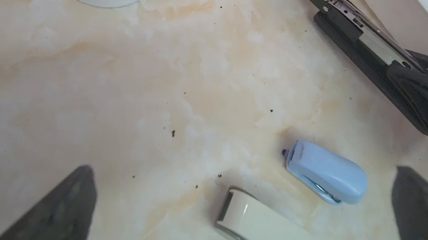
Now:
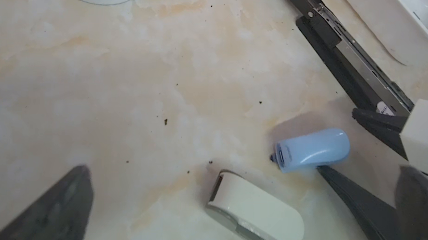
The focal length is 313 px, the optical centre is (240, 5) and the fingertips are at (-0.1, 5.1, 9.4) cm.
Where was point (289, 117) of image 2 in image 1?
[301, 126]
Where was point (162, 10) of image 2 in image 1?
[169, 13]
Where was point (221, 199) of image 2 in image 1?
[230, 219]
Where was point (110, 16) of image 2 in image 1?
[115, 20]
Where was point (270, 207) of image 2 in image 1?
[280, 227]
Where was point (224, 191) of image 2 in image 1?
[233, 210]
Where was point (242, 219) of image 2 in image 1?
out of view
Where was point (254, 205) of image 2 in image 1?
[264, 226]
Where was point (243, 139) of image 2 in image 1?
[253, 150]
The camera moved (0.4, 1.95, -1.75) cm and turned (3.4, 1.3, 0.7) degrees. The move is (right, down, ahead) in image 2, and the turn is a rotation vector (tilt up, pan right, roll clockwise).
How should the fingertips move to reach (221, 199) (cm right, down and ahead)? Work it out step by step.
Match in image 1: (230, 219)
Lens distortion: small
Without the rotation = (230, 219) rotated by (-3.4, -1.3, -0.7) degrees = (225, 248)
Shift in y = 248 − 199 = 49 px
Pixels from centre = 248 − 5 = 243 px
Depth = (focal length × move down − pixels from centre × move ahead) ÷ shift = (313 × 1.95 − 243 × (-1.75)) ÷ 49 = (610.35 − (-425.25)) ÷ 49 = 1035.6 ÷ 49 = 21.1 cm
Right of the camera ≈ -1.3 cm
Down from the camera ≈ 12.2 cm
From the fingertips = (right, down, depth) − fingertips = (-1.3, 12.2, 21.1) − (-0.1, 5.1, 9.4) = (-1.2, 7.1, 11.7) cm
Would closing now pinch that exact spot? no
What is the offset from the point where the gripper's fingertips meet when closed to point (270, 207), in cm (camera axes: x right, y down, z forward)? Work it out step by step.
Match in image 1: (280, 227)
Lens distortion: small
Without the rotation = (280, 227) rotated by (-3.4, -1.3, -0.7) degrees = (277, 255)
Shift in y = 255 − 207 = 48 px
Pixels from centre = 255 − 5 = 250 px
Depth = (focal length × move down − pixels from centre × move ahead) ÷ shift = (313 × 1.95 − 250 × (-1.75)) ÷ 48 = (610.35 − (-437.5)) ÷ 48 = 1047.85 ÷ 48 = 21.8 cm
Right of the camera ≈ 2.1 cm
Down from the camera ≈ 13.1 cm
From the fingertips = (right, down, depth) − fingertips = (2.1, 13.1, 21.8) − (-0.1, 5.1, 9.4) = (2.2, 8.0, 12.4) cm
Would closing now pinch that exact spot? no
